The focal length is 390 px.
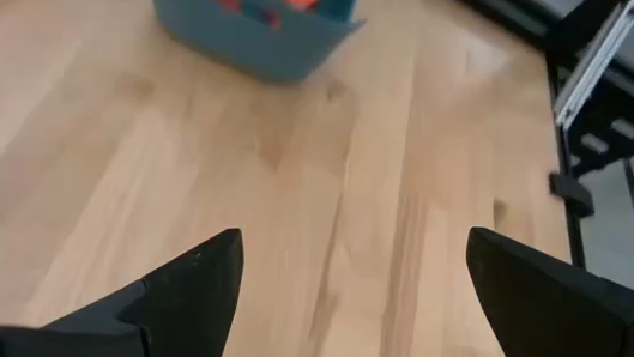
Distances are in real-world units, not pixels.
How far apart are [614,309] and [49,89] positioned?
10.55 inches

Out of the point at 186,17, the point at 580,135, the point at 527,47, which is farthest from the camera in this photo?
the point at 580,135

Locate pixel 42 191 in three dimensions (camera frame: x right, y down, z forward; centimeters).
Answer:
(-14.2, 0.7, 19.9)

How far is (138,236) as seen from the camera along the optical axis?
0.209 meters

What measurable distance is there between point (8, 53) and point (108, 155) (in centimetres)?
8.3

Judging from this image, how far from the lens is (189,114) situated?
0.252 metres

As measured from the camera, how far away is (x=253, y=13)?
228 millimetres

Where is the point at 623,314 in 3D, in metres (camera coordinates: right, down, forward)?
(0.048, 0.021, 0.060)

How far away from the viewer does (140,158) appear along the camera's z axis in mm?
227

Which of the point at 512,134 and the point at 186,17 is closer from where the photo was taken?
the point at 186,17

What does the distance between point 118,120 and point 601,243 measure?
1998mm

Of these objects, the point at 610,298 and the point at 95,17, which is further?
the point at 95,17

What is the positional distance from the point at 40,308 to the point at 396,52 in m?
0.331

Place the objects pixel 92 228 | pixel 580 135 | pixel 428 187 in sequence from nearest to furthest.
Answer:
pixel 92 228, pixel 428 187, pixel 580 135

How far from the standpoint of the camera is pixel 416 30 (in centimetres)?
39.6

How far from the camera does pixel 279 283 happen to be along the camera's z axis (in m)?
0.230

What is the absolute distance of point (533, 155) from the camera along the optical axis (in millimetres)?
390

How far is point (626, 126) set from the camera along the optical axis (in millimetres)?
534

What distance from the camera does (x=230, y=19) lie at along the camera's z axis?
0.236 metres

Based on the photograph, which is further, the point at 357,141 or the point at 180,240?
the point at 357,141

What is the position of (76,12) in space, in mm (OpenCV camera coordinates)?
(-156, -107, 249)

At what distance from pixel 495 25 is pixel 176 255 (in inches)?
17.66

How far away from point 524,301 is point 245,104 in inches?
8.96
